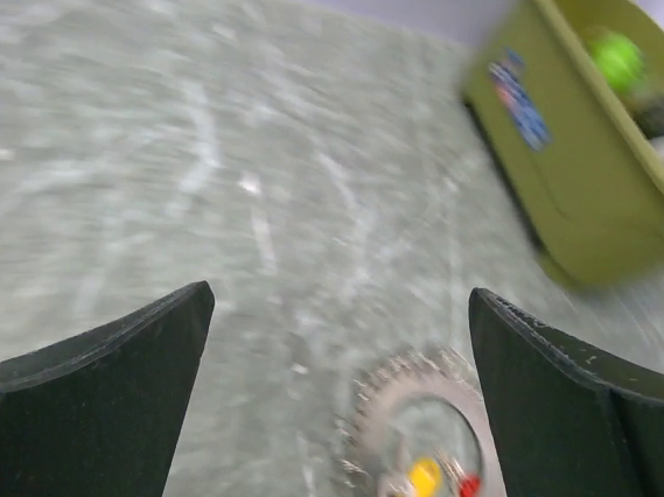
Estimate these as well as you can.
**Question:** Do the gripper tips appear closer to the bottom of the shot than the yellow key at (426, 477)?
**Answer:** No.

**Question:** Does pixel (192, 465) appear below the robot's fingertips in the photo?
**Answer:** Yes.

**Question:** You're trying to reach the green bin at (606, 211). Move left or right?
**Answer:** Right.

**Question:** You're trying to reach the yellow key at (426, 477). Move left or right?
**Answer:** Right.

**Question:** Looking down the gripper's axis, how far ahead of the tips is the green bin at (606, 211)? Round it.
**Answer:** Approx. 22 cm.

